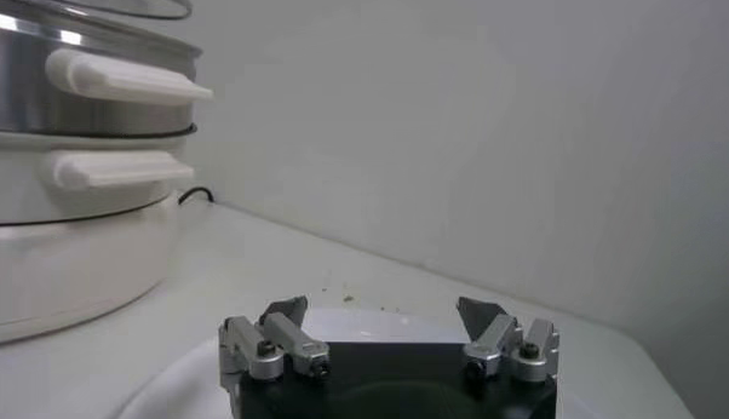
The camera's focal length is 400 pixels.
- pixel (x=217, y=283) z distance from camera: 40.9 centimeters.
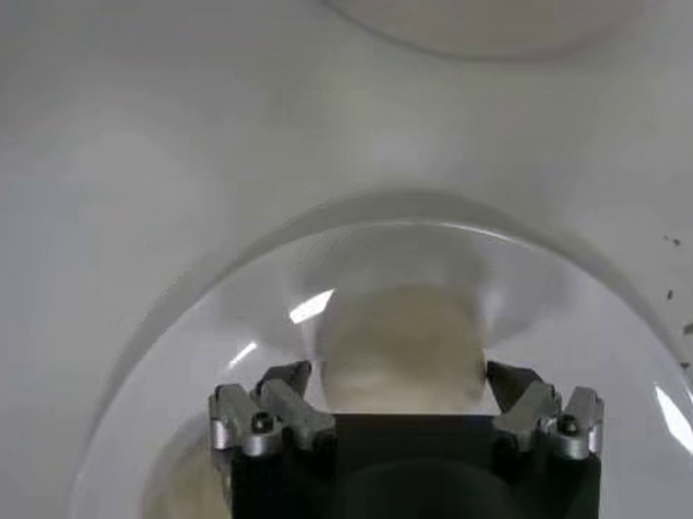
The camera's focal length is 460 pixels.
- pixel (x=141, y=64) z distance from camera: 26.9 centimeters.
